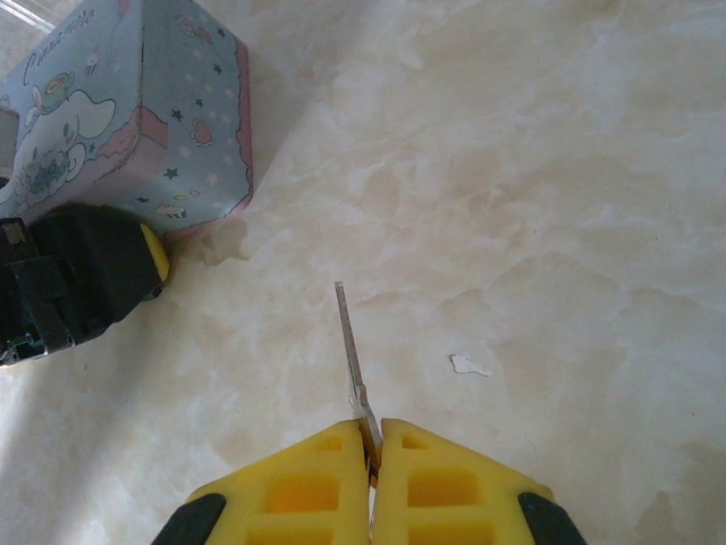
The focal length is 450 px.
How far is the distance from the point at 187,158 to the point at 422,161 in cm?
11.7

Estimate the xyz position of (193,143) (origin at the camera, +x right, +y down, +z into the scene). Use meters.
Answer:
(-0.087, -0.068, 0.227)

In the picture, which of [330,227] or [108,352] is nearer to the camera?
[330,227]

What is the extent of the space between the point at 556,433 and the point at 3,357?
0.248 m

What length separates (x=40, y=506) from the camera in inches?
12.53

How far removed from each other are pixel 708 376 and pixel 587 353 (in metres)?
0.034

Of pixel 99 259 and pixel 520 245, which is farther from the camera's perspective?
pixel 99 259

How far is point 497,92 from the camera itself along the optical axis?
19.2cm

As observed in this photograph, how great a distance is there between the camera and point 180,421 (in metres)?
0.257

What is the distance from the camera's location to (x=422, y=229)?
0.199 meters

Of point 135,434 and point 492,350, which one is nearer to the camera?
point 492,350

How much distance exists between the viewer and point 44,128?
250mm

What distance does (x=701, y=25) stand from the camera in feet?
0.511

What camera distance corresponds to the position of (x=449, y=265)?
189 millimetres

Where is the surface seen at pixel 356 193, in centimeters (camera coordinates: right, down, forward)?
(-0.3, -4.1, 22.1)

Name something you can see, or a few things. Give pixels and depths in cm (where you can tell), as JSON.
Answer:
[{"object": "tin", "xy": [137, 114], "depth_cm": 20.2}, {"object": "thin key", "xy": [349, 342]}]

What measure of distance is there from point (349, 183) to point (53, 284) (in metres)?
0.146

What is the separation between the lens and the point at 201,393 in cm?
25.3
